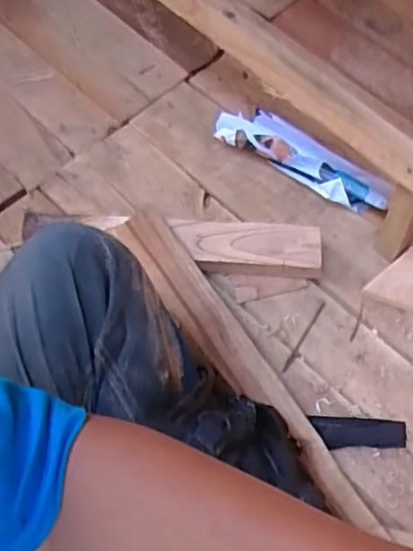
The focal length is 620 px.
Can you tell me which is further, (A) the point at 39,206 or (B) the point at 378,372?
(A) the point at 39,206

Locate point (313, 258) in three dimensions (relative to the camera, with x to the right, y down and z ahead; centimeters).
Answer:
(13.4, -2.1, 77.3)

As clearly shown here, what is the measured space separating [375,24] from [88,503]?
948 millimetres

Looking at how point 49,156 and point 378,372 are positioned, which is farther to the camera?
point 49,156

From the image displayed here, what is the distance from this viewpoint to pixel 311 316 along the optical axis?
0.789 meters

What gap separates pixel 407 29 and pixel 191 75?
39.3 cm

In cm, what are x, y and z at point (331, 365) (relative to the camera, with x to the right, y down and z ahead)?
(15.5, 11.2, 75.8)

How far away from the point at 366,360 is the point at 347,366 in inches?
1.01

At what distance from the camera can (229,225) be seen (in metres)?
0.801

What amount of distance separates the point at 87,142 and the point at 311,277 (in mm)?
386

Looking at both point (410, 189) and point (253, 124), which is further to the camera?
point (253, 124)

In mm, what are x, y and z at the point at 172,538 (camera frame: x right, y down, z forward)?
(-16, 122, 281)

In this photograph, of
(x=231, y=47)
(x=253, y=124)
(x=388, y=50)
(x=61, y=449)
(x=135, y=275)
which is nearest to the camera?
(x=61, y=449)

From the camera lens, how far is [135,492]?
0.288 m

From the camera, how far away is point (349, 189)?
839 millimetres

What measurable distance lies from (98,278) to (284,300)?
0.319 meters

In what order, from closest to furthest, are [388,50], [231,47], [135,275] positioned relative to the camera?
[135,275] < [231,47] < [388,50]

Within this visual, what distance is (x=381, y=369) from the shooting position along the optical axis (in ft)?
2.476

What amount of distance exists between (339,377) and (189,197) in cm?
31.7

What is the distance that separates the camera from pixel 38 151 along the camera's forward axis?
906 mm

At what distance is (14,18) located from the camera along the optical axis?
3.342ft

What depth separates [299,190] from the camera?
87.0cm

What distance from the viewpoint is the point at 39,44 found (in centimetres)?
99.6
